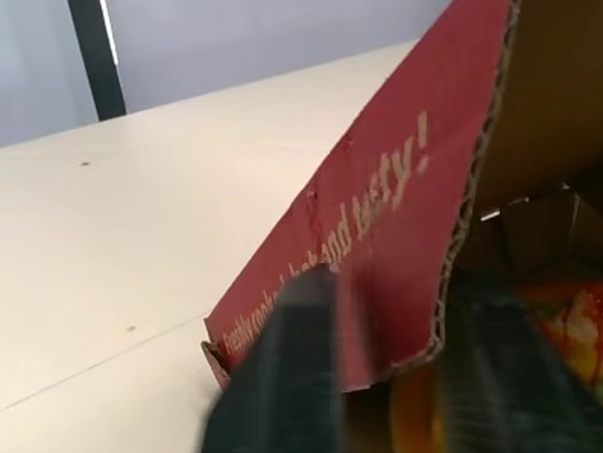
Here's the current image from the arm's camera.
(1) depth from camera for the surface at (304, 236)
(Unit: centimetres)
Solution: 13 cm
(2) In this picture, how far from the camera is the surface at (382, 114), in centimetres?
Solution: 9 cm
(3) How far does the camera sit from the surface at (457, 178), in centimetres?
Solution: 7 cm
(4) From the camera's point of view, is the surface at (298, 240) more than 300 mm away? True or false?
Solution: false
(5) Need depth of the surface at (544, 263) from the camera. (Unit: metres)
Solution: 0.29 m
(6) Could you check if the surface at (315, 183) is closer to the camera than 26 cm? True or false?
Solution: true
